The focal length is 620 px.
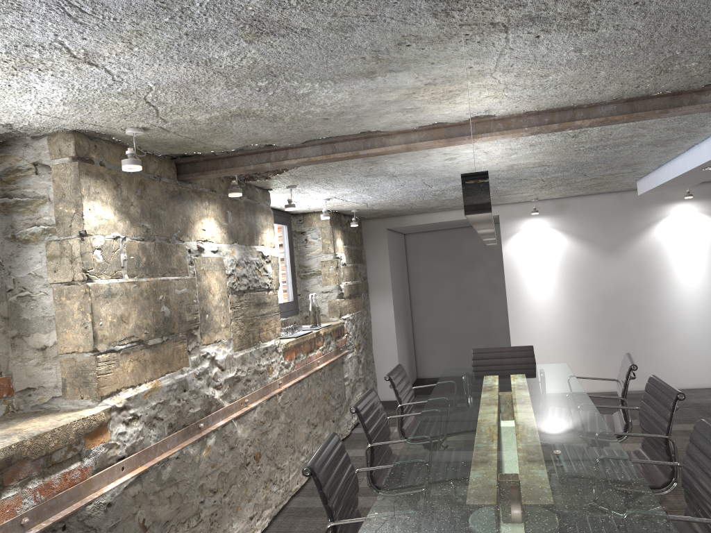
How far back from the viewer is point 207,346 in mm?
3254

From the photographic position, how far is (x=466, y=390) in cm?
390

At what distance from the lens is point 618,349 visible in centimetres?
664

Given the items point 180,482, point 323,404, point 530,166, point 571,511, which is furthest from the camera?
point 323,404

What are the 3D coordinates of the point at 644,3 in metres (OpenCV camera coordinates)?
(0.78, -0.70, 1.65)

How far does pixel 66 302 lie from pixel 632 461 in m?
2.30

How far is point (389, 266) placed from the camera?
721 cm

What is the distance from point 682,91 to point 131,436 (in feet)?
8.88

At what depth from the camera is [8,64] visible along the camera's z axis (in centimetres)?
168

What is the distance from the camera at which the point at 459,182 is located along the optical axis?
4.83 metres

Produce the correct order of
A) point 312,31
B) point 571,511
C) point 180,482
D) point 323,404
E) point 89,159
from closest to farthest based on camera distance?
point 312,31
point 571,511
point 89,159
point 180,482
point 323,404

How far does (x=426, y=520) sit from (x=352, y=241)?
4883 mm

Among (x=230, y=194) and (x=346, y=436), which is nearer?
(x=230, y=194)

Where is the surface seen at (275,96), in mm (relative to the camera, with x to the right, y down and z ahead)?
(-281, -602, 2176)

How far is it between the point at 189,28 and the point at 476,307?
7.17 meters

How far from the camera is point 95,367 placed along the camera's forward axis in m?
2.37

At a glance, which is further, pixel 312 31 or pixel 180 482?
pixel 180 482

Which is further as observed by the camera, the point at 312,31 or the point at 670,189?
the point at 670,189

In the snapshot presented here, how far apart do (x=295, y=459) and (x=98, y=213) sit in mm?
2518

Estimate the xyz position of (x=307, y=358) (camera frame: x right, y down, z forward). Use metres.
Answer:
(-0.37, 0.72, 4.82)

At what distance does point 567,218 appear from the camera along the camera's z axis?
6.75 metres

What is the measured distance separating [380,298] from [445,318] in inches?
60.8

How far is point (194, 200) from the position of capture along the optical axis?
3249mm
